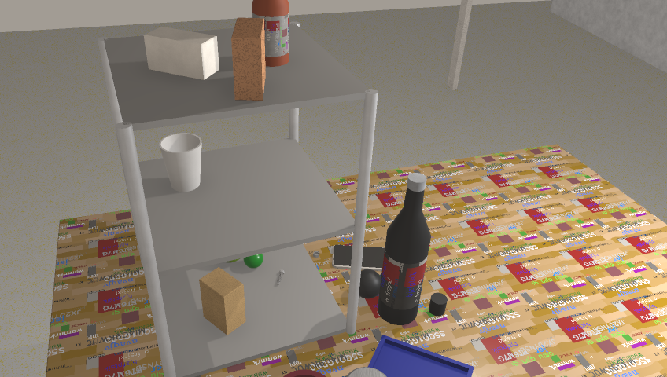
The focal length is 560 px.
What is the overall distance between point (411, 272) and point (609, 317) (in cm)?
42.6

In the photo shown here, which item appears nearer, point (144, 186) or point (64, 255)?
point (144, 186)

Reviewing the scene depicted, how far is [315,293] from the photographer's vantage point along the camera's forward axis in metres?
1.076

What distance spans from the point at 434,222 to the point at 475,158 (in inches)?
13.74

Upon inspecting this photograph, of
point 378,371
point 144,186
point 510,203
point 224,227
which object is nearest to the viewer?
point 378,371

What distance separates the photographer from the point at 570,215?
1348 mm

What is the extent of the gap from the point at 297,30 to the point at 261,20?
23.6 centimetres

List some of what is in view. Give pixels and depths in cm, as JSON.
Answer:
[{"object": "bottle", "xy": [405, 258], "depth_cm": 94.0}, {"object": "cap", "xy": [437, 304], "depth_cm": 103.6}, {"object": "ball", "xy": [369, 283], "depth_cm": 104.9}, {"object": "box", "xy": [222, 300], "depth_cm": 93.4}]

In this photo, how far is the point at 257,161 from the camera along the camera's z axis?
1032 mm

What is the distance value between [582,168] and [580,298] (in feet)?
1.791

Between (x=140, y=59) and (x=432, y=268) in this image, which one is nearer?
(x=140, y=59)

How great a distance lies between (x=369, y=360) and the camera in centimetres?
95.8

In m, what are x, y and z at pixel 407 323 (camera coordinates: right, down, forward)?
(0.138, 0.251, 1.032)

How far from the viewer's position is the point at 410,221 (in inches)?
36.16

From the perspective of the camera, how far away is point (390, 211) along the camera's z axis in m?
1.328

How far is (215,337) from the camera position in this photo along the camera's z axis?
97.5 centimetres

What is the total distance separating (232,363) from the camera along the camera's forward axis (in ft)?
3.065

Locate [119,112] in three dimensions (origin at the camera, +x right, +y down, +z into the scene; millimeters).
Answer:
(-363, -129, 941)
